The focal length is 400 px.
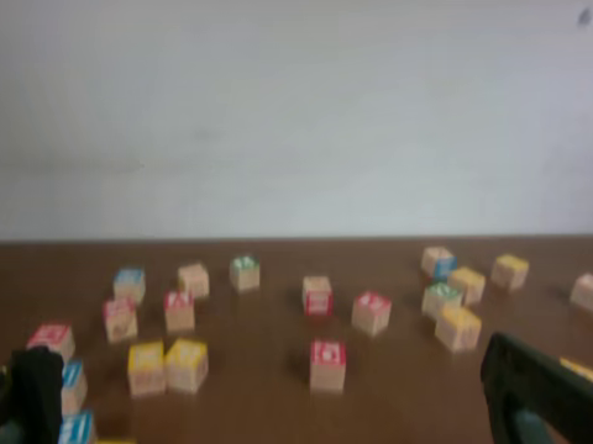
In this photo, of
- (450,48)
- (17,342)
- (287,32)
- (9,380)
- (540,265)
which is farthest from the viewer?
(540,265)

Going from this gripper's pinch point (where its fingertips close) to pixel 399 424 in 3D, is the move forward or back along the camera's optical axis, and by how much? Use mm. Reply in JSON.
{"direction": "forward", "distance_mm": 247}

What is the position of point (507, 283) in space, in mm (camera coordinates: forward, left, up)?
(557, -278, -81)

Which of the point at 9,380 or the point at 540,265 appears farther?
the point at 540,265

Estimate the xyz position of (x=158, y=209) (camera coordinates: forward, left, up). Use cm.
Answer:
(61.4, 21.7, 2.1)

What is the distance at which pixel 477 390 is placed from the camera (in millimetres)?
92

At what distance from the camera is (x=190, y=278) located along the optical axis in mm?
477

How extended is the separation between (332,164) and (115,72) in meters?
0.338

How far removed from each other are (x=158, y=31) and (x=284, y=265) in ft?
1.188

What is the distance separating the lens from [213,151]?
58.9cm

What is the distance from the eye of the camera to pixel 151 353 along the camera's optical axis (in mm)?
353

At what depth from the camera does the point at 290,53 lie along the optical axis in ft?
1.808

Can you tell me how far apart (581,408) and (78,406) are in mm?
366

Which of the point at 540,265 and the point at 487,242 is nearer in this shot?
the point at 540,265

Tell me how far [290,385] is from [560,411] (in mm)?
331

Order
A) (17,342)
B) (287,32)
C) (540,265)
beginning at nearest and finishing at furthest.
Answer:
(17,342), (287,32), (540,265)

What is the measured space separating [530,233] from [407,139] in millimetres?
294

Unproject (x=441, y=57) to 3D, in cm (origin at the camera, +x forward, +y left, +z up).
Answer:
(58.2, -20.2, 23.2)

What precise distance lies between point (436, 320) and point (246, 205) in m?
0.318

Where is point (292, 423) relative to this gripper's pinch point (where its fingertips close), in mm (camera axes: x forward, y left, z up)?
(240, -6, -135)

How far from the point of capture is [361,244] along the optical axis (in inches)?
25.69

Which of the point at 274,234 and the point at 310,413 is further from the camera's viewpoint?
the point at 274,234

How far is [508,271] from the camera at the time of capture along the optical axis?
55.1cm

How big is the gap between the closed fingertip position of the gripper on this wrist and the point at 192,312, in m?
0.359

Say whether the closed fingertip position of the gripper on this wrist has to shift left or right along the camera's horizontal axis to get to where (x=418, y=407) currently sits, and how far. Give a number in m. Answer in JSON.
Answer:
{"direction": "right", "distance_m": 0.115}

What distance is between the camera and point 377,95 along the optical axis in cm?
59.1

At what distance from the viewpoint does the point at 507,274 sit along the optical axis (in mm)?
554
